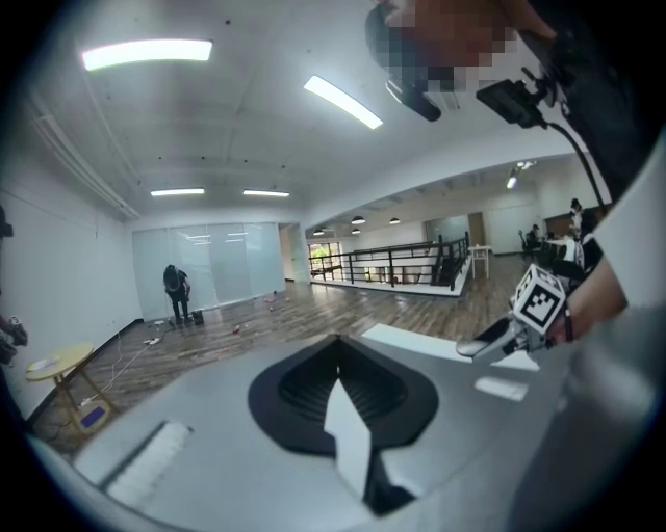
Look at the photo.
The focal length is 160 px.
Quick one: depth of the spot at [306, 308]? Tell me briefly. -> Looking through the camera, the spot at [306, 308] is about 2.86 metres away.
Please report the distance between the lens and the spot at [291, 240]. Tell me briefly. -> The estimated depth of the spot at [291, 240] from the camera is 5.21 metres.
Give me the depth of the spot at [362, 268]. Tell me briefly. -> The spot at [362, 268] appears at a camera distance of 4.27 metres.
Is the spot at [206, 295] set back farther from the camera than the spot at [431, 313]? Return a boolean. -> true
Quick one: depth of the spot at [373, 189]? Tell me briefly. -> The estimated depth of the spot at [373, 189] from the camera is 2.99 metres.
